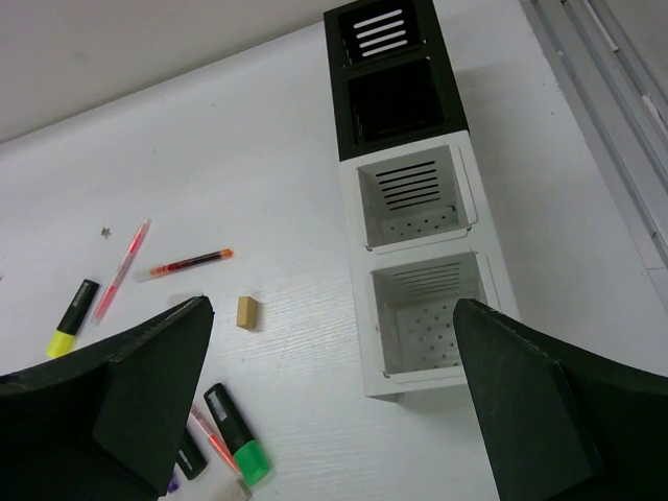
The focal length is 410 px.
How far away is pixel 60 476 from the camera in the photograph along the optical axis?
0.07 metres

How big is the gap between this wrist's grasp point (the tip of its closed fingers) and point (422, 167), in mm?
228

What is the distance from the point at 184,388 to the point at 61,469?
2.17 inches

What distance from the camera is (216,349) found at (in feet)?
1.51

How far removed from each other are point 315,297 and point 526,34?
403 mm

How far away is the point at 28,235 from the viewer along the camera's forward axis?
637mm

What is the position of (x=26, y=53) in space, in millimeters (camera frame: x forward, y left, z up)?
(603, 451, 289)

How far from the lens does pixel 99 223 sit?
0.60 m

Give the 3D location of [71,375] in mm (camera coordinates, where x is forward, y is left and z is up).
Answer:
(78, 50, -24)

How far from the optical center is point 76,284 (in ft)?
1.85

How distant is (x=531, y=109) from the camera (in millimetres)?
451

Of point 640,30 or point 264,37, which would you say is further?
point 264,37

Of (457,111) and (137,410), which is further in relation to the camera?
(457,111)

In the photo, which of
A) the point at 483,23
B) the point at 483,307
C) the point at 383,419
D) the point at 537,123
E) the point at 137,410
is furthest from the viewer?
the point at 483,23

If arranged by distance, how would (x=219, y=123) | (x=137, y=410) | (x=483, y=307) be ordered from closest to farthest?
(x=137, y=410)
(x=483, y=307)
(x=219, y=123)

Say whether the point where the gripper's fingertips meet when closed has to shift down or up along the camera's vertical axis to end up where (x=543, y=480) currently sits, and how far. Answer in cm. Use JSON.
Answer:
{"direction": "down", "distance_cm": 2.8}

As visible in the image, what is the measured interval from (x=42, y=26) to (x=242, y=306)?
1.636 feet

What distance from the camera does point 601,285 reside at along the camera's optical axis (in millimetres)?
365

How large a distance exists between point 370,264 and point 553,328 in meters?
0.19

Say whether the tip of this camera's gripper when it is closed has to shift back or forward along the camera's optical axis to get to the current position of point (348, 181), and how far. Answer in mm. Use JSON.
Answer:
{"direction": "forward", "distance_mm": 186}

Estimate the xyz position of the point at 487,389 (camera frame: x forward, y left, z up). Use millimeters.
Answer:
(115, -44, -40)

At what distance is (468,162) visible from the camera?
0.31 m

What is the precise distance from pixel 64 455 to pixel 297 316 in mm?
376

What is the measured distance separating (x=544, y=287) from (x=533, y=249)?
38 mm

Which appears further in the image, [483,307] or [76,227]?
[76,227]

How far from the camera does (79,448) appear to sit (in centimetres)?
7.5

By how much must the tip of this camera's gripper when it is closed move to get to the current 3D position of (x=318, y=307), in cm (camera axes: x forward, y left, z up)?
(29.3, 1.2, -4.2)
